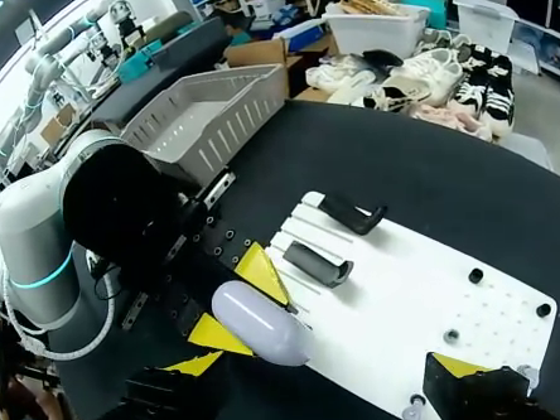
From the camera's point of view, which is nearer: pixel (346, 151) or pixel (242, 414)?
Pixel (242, 414)
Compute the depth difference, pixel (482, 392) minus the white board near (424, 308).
-14.4 cm
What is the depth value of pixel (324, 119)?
40.1 cm
